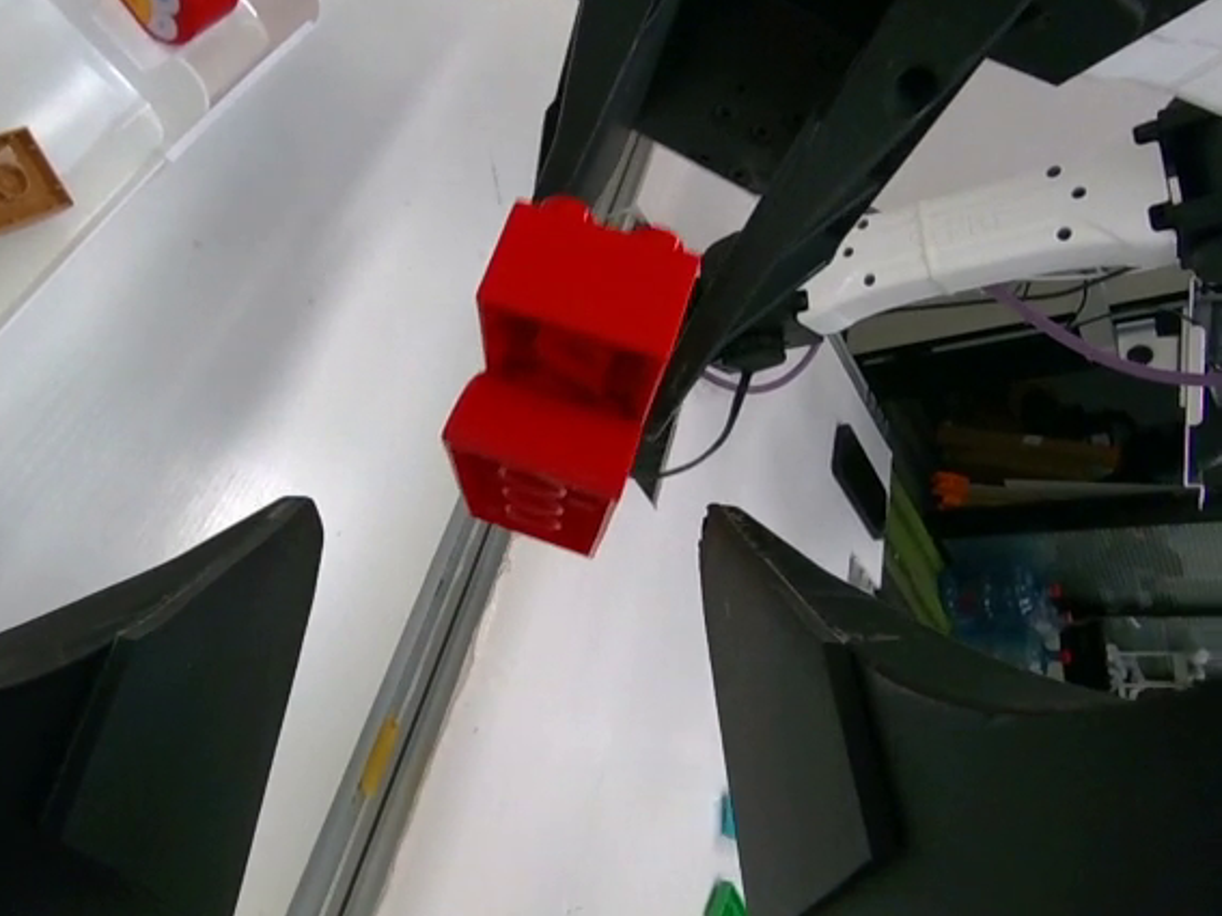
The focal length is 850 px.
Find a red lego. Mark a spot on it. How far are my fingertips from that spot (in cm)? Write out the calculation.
Where the fingertips would meet: at (497, 522), depth ≈ 14.9 cm
Red lego: at (582, 300), depth ≈ 13.2 cm
Ahead = object depth − fingertip depth = 13.2 − 14.9 = -1.7 cm
Right of the fingertips ≈ 1.4 cm
Down from the fingertips ≈ -3.7 cm
Total distance = √(ahead² + right² + down²) = √((-1.7)² + 1.4² + (-3.7)²) = 4.3 cm
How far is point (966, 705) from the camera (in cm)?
6.1
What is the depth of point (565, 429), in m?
0.144
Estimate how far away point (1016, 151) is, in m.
0.742
